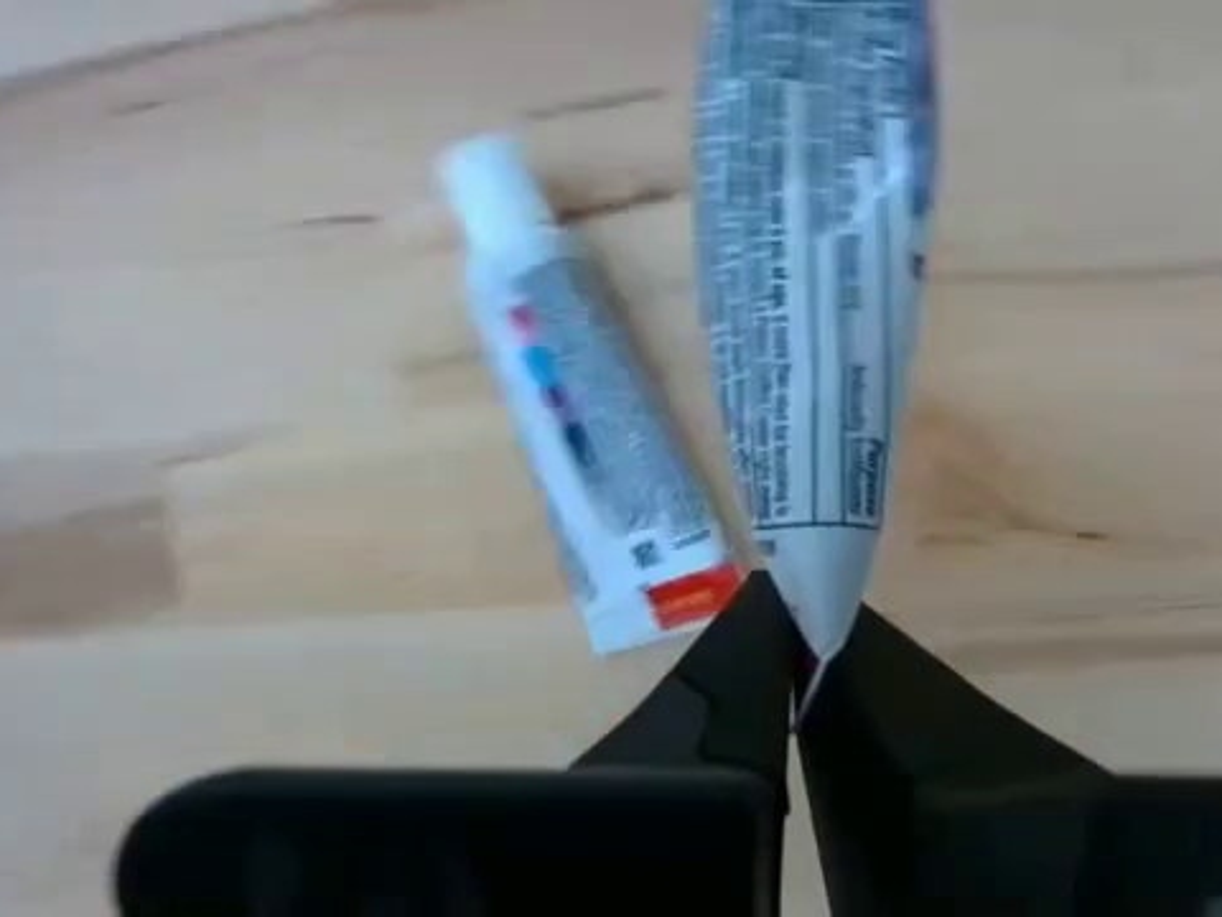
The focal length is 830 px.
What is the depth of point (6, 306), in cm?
18.8
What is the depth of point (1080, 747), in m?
0.15
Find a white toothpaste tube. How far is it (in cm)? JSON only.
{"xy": [650, 564], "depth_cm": 15.7}
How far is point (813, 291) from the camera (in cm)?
8.5
